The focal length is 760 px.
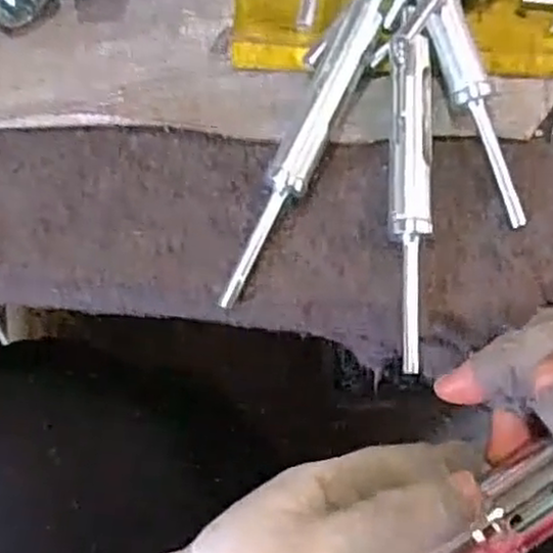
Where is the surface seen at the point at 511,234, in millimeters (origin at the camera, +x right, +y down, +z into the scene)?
(101, -18, 324)

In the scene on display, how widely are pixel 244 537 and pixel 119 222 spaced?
0.506ft

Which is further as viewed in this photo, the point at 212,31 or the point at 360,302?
the point at 212,31

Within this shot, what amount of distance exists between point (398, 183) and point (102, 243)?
0.13 metres

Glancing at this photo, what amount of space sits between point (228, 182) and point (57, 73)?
9.5 centimetres

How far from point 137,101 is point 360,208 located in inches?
4.42

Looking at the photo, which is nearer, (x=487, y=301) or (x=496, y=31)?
(x=487, y=301)

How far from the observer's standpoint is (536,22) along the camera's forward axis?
0.35 metres

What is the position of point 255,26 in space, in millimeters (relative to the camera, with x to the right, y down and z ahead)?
(-9, -114, 355)

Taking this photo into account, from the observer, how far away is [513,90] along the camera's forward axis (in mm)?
343

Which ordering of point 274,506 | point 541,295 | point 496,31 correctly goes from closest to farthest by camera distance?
point 274,506, point 541,295, point 496,31

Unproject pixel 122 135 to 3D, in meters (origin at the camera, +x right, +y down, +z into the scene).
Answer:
(-0.069, -0.063, 0.349)

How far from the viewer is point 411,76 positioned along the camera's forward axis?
329 mm

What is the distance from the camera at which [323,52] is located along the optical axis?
1.121 ft

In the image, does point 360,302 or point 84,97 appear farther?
point 84,97

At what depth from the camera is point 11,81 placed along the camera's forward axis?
14.12 inches

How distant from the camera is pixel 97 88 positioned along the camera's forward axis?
0.35 meters

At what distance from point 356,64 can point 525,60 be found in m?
0.08

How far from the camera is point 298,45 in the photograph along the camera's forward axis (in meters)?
0.35

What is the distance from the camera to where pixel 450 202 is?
331 millimetres

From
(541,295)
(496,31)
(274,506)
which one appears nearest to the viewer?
(274,506)

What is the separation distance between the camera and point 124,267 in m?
0.33
